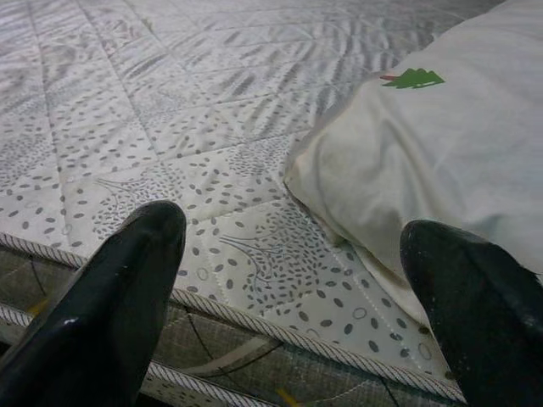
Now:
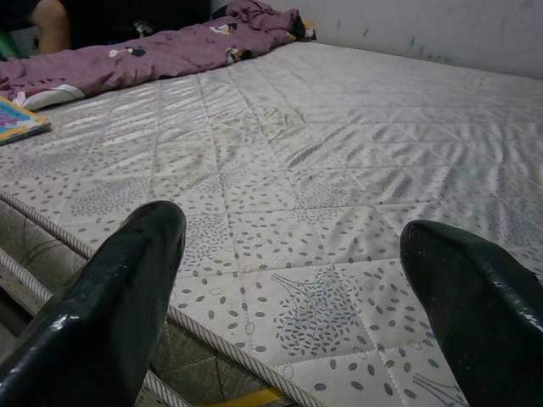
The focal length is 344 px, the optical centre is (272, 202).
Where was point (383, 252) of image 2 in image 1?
[213, 144]
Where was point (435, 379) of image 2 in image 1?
[240, 236]
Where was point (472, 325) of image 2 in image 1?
on the gripper
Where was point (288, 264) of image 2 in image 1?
[114, 168]
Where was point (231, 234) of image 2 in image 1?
[54, 150]
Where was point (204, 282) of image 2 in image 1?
[19, 199]
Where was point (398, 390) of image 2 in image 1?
[205, 250]
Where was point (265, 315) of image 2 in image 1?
[84, 216]
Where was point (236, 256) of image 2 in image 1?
[58, 170]
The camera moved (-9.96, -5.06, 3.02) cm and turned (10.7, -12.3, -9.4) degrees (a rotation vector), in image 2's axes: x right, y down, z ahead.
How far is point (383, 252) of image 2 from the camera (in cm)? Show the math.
Match in image 1: (213, 144)
Lens distortion: small
Corrected for the turn = (213, 144) rotated by (-10.7, 12.3, 9.4) degrees = (292, 206)
Shift in x = 292 - 383 = -91 px
Pixels from centre = 292 - 272 = 20 px
Depth = (focal length * move right - pixels from centre * move ahead) / shift = (344 * (-9.96) - 20 * 3.02) / (-91) = (-3426.24 - 60.4) / (-91) = -3486.64 / (-91) = 38.3 cm
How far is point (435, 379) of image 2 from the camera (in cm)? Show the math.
Match in image 1: (240, 236)
Lens distortion: small
Corrected for the turn = (240, 236) rotated by (-10.7, 12.3, 9.4) degrees = (303, 303)
Shift in x = 303 - 435 = -132 px
Pixels from centre = 303 - 272 = 31 px
Depth = (focal length * move right - pixels from centre * move ahead) / shift = (344 * (-9.96) - 31 * 3.02) / (-132) = (-3426.24 - 93.62) / (-132) = -3519.86 / (-132) = 26.7 cm
